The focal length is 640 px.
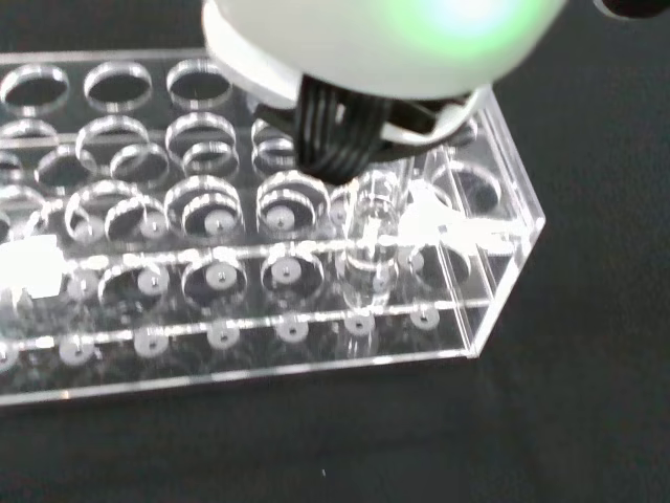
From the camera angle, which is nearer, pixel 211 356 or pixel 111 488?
pixel 111 488

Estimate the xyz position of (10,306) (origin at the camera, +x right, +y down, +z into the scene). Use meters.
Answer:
(-0.101, 0.017, 0.199)

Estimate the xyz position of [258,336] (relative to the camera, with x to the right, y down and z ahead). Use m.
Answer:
(-0.028, 0.030, 0.225)

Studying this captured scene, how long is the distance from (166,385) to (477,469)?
4.12 inches

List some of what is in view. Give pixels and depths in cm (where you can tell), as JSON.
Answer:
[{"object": "test tube", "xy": [371, 245]}, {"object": "rack", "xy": [210, 314], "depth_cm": 19.4}]

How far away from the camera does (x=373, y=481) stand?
0.657ft

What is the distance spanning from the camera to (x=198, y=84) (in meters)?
0.306

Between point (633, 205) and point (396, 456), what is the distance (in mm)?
156

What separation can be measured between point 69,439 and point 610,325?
19.2 cm

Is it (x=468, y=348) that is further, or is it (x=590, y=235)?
(x=590, y=235)

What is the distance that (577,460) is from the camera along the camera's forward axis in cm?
20.9

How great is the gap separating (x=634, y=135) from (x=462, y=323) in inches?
5.78

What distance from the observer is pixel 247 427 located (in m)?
0.208

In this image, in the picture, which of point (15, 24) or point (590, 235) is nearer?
point (590, 235)

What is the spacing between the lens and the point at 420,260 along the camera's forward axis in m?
0.242

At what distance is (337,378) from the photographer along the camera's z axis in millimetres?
220

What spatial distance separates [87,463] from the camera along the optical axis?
7.79 inches

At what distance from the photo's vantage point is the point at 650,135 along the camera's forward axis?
0.307m
